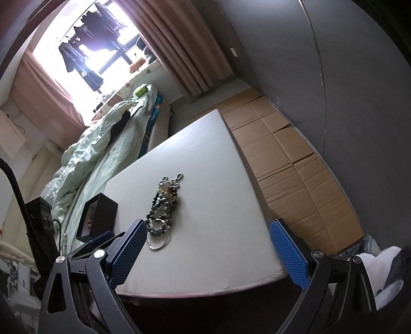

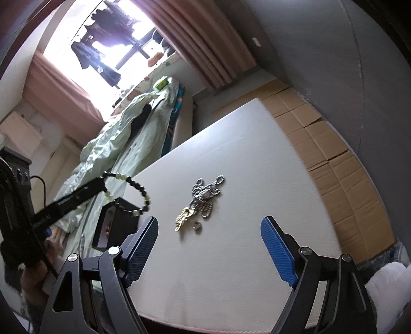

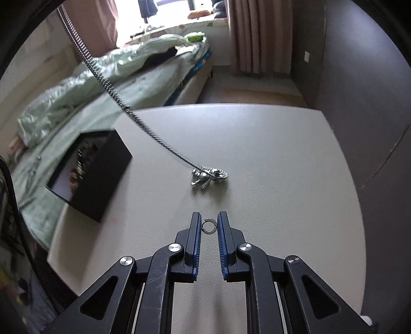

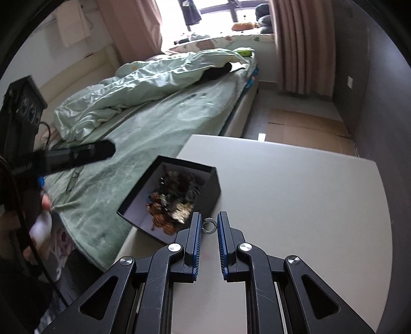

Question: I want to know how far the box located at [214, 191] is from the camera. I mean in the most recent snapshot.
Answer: 22.1cm.

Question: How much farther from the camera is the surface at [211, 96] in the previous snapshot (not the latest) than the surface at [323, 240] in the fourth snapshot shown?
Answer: 100.1cm.

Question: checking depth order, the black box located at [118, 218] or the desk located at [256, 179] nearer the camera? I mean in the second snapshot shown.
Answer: The desk.

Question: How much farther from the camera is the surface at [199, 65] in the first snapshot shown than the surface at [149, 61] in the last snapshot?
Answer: 19.8cm.

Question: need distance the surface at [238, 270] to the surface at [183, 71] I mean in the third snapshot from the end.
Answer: 179.1cm.

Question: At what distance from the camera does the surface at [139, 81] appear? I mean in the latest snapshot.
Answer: 61.6cm.

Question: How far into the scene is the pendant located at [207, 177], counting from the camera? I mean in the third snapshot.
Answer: 18.8cm.

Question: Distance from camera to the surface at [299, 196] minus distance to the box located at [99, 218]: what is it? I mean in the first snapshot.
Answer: 27.7cm.

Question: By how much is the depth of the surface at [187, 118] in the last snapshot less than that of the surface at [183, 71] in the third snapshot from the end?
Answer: 96.8cm.

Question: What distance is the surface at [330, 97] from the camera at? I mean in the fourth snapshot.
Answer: 109.0cm.

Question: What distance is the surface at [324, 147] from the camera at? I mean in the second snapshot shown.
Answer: 56.7cm.

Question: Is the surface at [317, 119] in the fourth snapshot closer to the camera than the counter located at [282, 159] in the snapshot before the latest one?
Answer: No.

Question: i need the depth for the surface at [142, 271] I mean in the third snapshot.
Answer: 6.2cm.

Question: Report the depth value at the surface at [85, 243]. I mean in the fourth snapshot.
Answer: 22.5cm.

